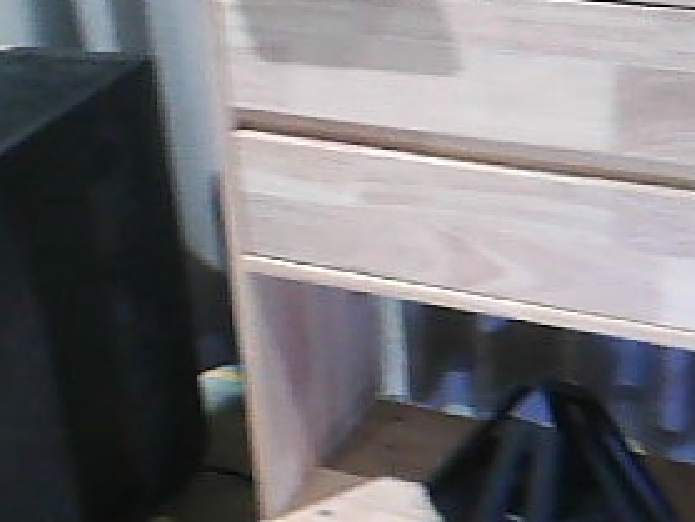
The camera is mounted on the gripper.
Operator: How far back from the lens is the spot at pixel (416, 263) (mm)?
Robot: approximately 1206 millimeters
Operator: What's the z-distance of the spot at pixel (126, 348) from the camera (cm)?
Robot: approximately 148.7 centimeters
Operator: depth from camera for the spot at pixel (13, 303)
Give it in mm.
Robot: approximately 1267 millimeters
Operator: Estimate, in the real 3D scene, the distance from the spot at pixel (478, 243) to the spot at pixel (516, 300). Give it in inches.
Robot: approximately 2.6 inches
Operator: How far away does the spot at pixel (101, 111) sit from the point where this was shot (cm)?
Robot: approximately 141.1 centimeters
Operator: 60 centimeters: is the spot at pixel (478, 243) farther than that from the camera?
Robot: yes
